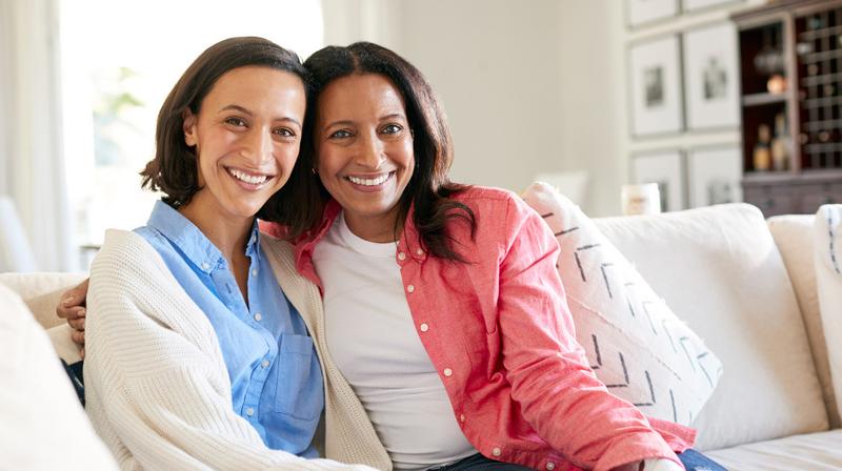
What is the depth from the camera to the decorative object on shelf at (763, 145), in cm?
516.0
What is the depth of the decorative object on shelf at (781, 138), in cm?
506.2
